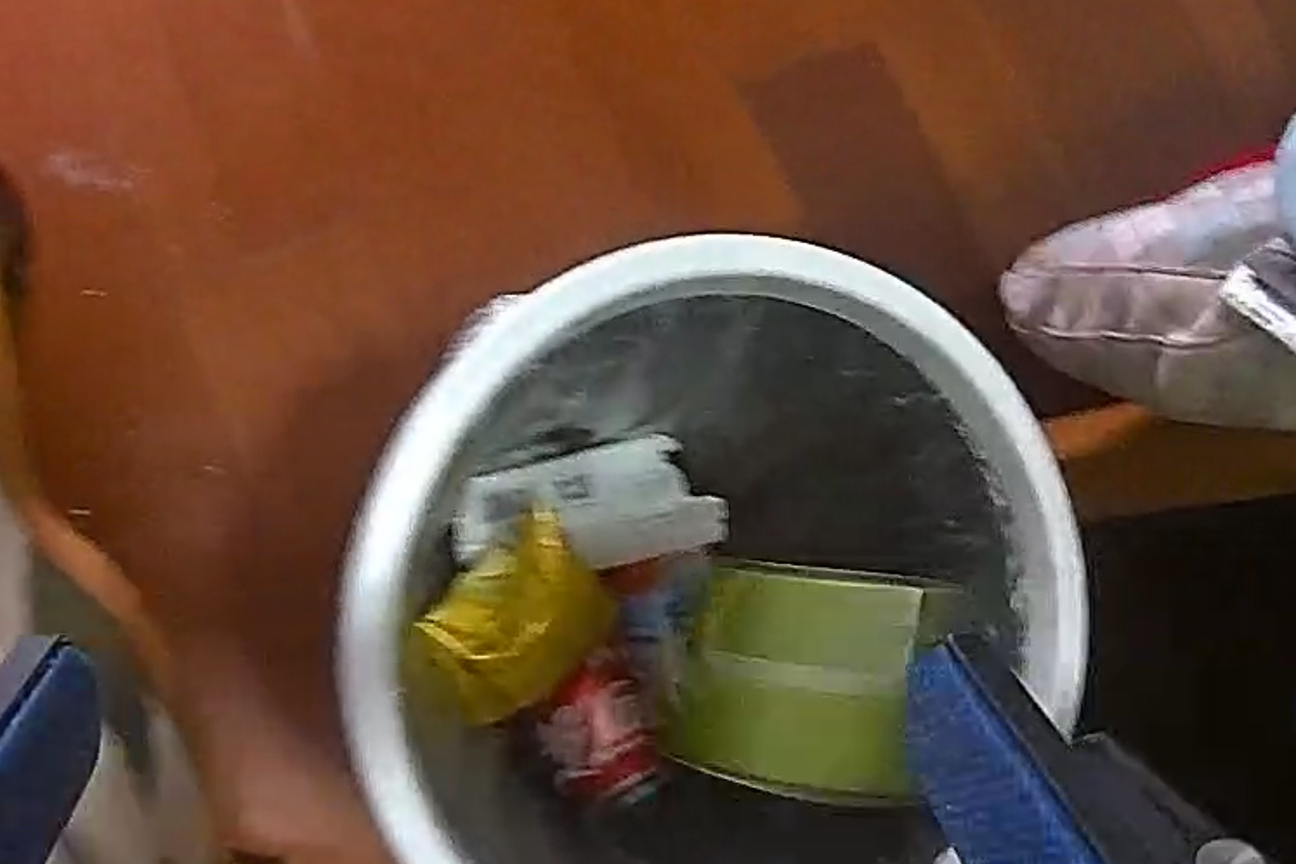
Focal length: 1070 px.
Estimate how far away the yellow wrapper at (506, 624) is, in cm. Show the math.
Physical size ≈ 6.6 cm
Endpoints: (458, 572), (562, 686)
Apparent size = √((562 − 458)² + (686 − 572)²) = 154 px
Depth = focal length × physical size ÷ apparent size = 1070 × 6.6 ÷ 154 = 45.9 cm
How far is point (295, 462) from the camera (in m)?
0.561
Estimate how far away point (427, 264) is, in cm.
59.7
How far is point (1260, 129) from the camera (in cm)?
76.5
